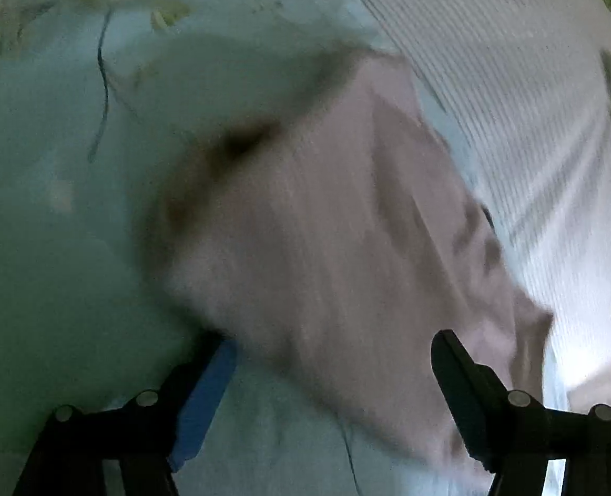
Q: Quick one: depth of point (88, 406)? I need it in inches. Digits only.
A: 3.0
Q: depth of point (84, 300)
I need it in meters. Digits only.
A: 0.089
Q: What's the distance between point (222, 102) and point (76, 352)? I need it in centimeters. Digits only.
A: 13.9
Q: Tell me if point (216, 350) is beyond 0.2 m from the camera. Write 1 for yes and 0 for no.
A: 0
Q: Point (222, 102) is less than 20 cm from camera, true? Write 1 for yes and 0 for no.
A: 1
